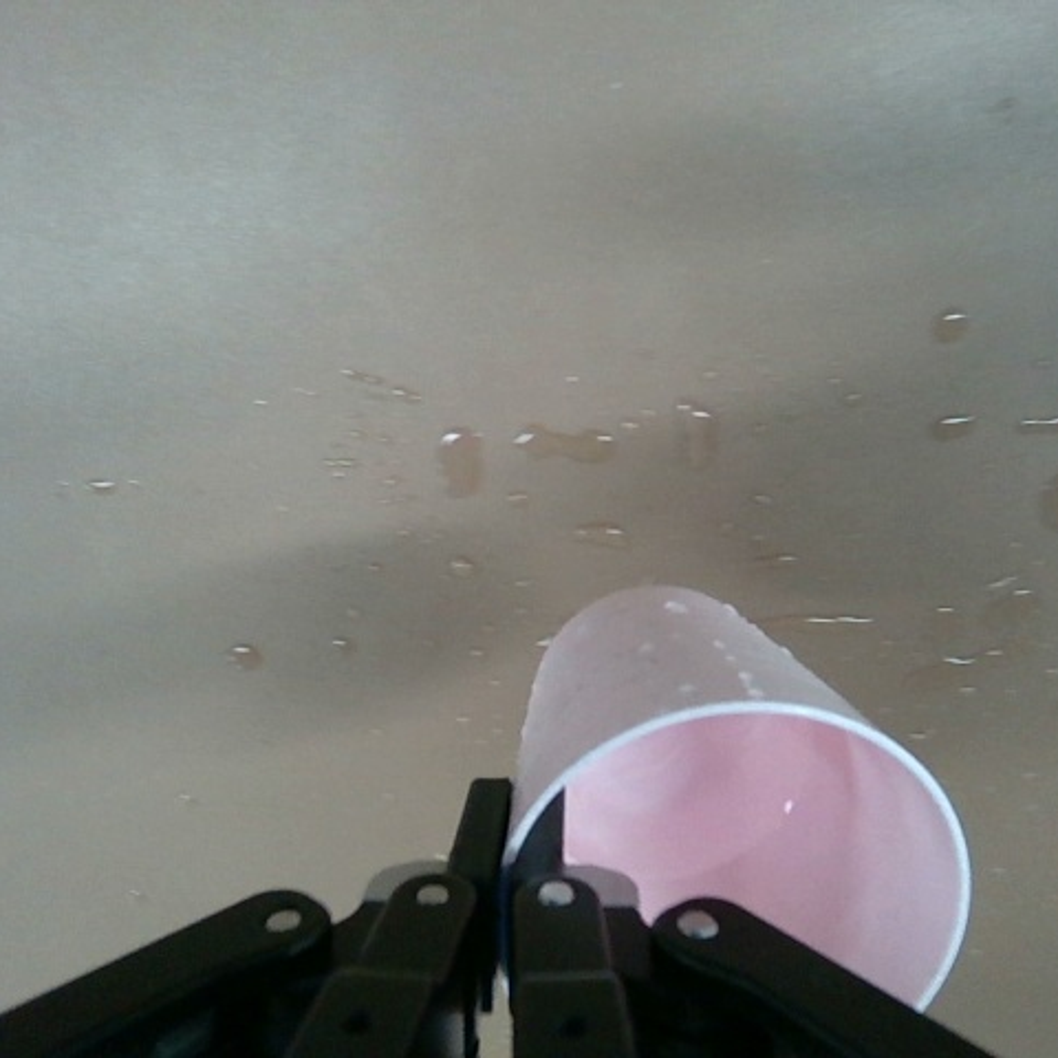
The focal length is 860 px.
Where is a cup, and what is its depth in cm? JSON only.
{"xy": [721, 776], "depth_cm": 21.2}
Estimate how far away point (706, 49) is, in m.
0.258
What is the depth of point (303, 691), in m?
0.335
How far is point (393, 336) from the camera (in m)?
0.286
